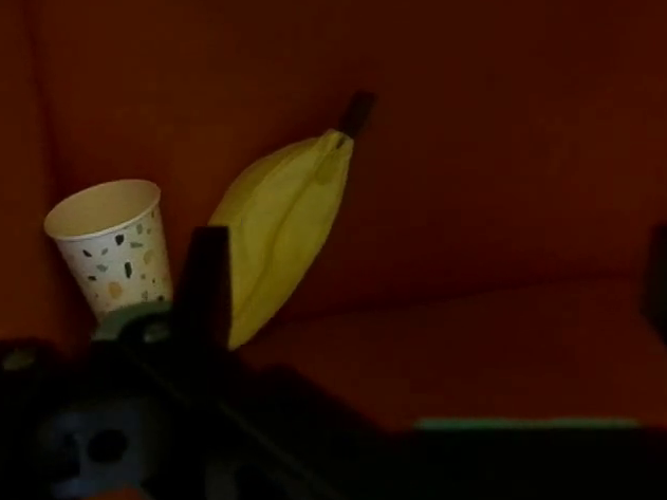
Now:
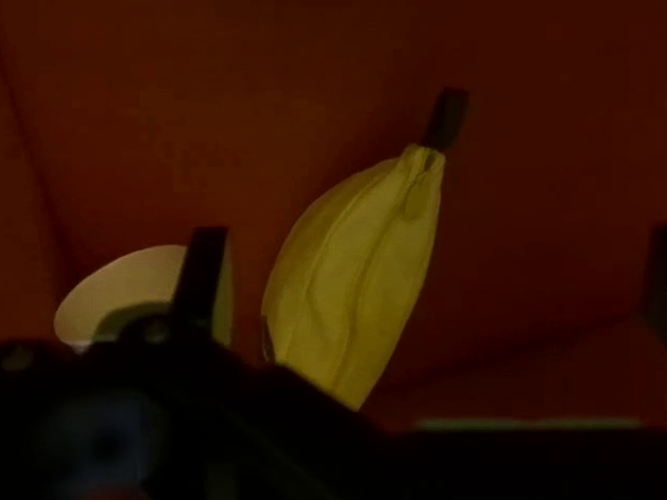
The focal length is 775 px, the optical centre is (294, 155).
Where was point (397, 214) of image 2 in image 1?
[312, 178]
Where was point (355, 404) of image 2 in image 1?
[261, 317]
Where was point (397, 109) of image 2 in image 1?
[326, 102]
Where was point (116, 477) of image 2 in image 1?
on the gripper
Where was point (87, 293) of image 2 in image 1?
[70, 206]
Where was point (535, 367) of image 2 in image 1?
[407, 316]
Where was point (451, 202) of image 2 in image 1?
[359, 179]
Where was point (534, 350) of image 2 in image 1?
[409, 304]
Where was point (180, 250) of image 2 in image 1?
[146, 186]
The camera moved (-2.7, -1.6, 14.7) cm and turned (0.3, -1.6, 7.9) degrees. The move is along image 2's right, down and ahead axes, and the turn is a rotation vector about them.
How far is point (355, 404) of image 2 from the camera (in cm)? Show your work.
Match in image 1: (261, 317)
Lens distortion: small
Without the rotation = (261, 317) rotated by (-0.3, 1.6, -7.9) degrees = (305, 323)
Parallax in y = 323 - 404 = -81 px
Pixels from centre = 323 - 155 = 168 px
Depth = (focal length * move down - pixels from centre * move ahead) / parallax = (775 * (-1.6) - 168 * 14.7) / (-81) = (-1240 - 2469.6) / (-81) = -3709.6 / (-81) = 45.8 cm
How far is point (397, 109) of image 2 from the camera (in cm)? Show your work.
Match in image 1: (326, 102)
Lens distortion: small
Without the rotation = (326, 102) rotated by (-0.3, 1.6, -7.9) degrees = (340, 101)
Parallax in x = 340 - 397 = -57 px
Pixels from centre = 340 - 294 = 46 px
Depth = (focal length * move right - pixels from centre * move ahead) / parallax = (775 * (-2.7) - 46 * 14.7) / (-57) = (-2092.5 - 676.2) / (-57) = -2768.7 / (-57) = 48.6 cm
